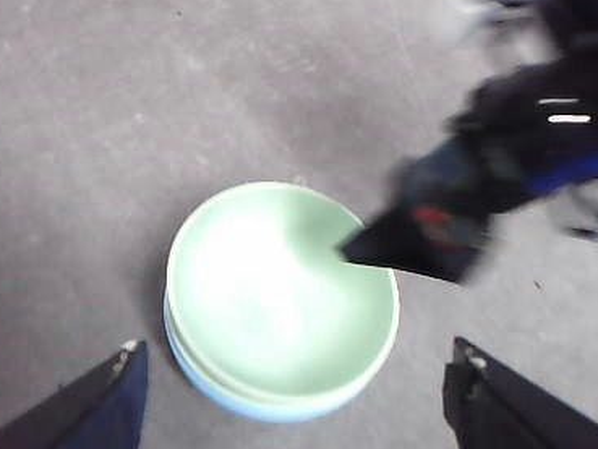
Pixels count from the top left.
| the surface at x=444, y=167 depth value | 376mm |
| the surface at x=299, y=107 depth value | 620mm |
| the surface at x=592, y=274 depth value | 592mm |
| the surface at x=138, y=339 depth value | 478mm |
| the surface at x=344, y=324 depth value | 482mm |
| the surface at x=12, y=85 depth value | 566mm |
